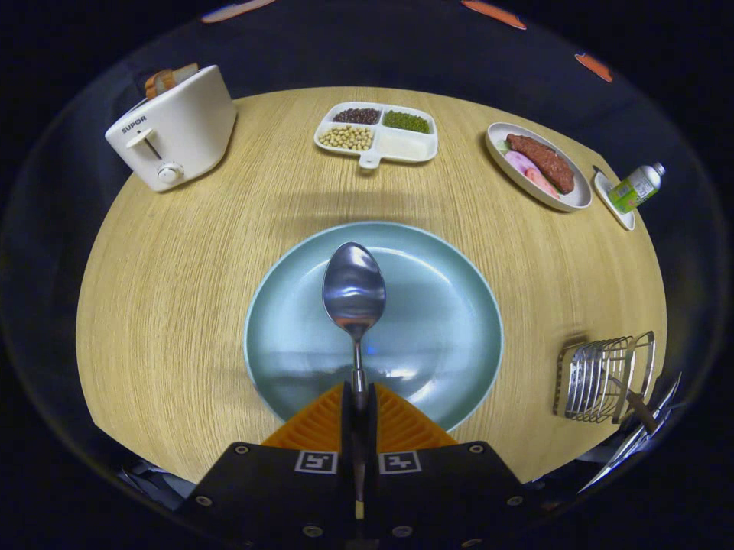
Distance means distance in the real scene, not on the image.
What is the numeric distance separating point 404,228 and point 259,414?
0.235m

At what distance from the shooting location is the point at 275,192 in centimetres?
26.1

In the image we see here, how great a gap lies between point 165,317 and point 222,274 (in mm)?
89

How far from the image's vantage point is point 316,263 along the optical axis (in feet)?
0.708

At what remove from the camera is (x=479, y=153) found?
31.2 cm

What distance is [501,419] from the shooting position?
0.186 m

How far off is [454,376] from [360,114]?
41.1cm

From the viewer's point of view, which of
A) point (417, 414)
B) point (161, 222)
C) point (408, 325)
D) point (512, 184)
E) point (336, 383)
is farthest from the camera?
point (512, 184)

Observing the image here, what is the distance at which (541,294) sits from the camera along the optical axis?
0.234m

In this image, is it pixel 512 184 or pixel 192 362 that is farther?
pixel 512 184

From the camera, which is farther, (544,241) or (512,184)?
(512,184)

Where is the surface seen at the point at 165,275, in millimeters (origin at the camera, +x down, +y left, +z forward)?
(-3, 227, 216)

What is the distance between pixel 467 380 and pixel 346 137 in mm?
350

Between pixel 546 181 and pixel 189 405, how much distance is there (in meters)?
0.562

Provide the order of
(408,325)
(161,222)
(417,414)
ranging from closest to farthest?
1. (417,414)
2. (408,325)
3. (161,222)

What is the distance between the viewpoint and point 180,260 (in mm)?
224

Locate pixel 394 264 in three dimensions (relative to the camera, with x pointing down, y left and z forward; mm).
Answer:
(-11, -25, 225)

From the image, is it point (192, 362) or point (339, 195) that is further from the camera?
point (339, 195)

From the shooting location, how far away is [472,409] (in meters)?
0.162

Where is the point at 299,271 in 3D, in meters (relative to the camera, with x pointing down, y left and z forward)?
(-0.004, 0.058, 0.210)

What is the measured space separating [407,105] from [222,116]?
0.319m

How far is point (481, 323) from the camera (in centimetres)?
20.4

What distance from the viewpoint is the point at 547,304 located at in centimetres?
23.0
